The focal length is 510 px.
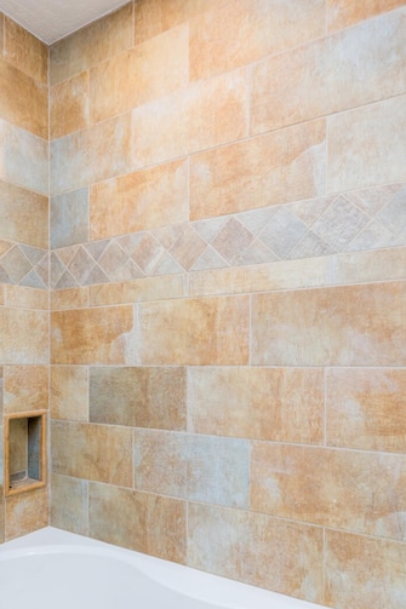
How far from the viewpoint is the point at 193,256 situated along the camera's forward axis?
165 cm

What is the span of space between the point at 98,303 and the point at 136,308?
7.1 inches

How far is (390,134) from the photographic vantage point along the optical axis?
1382mm

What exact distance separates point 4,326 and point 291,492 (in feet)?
3.70

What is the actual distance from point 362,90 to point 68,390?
1346 millimetres

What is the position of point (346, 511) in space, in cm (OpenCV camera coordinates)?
(38, 55, 133)

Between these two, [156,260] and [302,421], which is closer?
[302,421]

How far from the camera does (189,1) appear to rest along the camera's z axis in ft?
5.78

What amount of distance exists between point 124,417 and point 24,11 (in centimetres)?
147

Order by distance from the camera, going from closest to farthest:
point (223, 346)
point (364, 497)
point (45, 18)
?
1. point (364, 497)
2. point (223, 346)
3. point (45, 18)

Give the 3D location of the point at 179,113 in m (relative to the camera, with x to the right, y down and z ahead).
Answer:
(-0.08, -0.60, 1.73)

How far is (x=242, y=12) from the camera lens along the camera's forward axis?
1652 mm

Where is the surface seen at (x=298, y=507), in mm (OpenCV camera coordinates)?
(267, 575, 1394)

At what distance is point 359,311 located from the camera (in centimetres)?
136

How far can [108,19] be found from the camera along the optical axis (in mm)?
1941

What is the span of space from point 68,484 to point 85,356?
1.65 feet

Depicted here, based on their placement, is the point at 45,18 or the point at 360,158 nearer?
the point at 360,158

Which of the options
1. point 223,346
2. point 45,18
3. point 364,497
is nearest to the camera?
point 364,497

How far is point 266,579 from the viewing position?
56.1 inches

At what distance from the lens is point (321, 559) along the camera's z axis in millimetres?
1347

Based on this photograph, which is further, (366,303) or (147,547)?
(147,547)

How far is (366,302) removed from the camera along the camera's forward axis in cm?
136

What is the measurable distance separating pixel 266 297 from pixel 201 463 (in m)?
0.55
